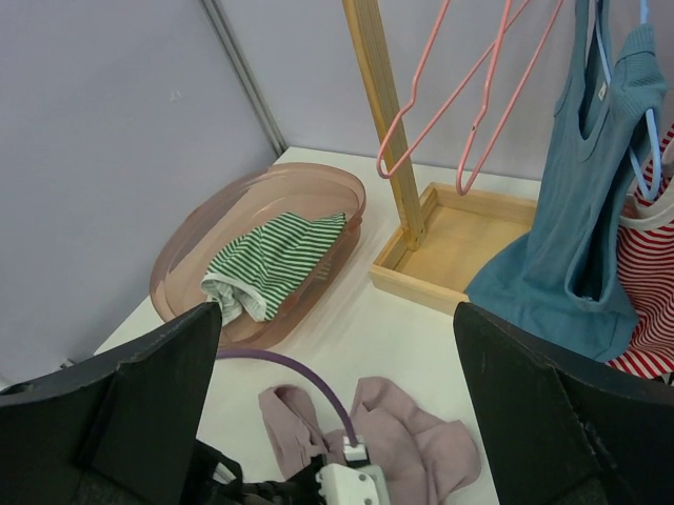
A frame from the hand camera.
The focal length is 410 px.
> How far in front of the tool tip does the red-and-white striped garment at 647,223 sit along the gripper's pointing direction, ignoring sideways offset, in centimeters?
About 14.2 centimeters, forward only.
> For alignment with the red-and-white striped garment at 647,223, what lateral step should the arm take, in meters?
From here, 0.240 meters to the right.
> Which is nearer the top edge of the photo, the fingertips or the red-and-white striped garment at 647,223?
The red-and-white striped garment at 647,223 is closer to the top edge than the fingertips.
